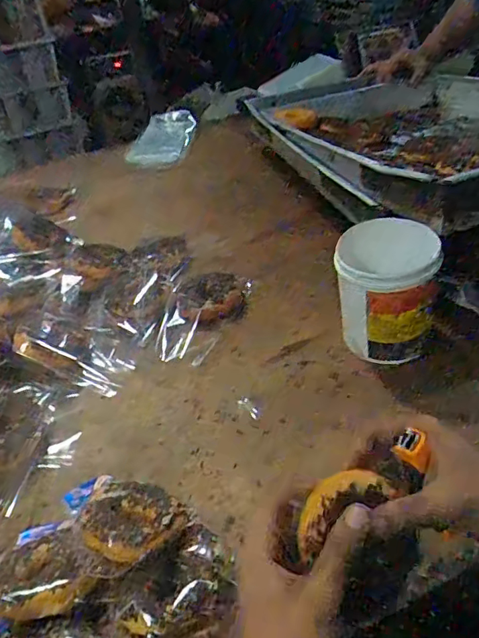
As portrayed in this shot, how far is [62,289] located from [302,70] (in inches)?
37.10

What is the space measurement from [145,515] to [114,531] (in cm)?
2.8

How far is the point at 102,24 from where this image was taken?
3.814ft

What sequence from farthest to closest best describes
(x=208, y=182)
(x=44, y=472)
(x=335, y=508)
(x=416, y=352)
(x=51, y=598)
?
1. (x=208, y=182)
2. (x=416, y=352)
3. (x=44, y=472)
4. (x=51, y=598)
5. (x=335, y=508)

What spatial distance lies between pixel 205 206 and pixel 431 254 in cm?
75.6

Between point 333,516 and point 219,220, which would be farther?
point 219,220

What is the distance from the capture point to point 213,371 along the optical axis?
60.8 centimetres

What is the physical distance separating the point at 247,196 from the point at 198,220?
15.0 cm

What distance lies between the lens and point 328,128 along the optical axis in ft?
3.132

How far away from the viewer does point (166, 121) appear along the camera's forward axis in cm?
129.2

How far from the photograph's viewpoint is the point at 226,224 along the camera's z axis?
119.3cm

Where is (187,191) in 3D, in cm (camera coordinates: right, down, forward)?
(-12.0, -29.6, 118.4)

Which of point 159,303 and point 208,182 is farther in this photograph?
point 208,182

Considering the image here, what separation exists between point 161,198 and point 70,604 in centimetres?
95.3

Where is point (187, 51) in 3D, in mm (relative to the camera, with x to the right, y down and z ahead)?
(-117, -604, 1156)

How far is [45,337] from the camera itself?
629 millimetres

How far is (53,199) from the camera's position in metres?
0.995

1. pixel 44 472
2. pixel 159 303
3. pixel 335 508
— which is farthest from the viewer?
pixel 159 303

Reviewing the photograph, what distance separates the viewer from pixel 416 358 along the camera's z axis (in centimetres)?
57.5

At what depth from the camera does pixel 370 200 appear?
639 mm

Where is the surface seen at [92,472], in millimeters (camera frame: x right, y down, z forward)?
(-148, 155, 516)

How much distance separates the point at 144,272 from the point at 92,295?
0.079 metres

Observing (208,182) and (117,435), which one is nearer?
(117,435)
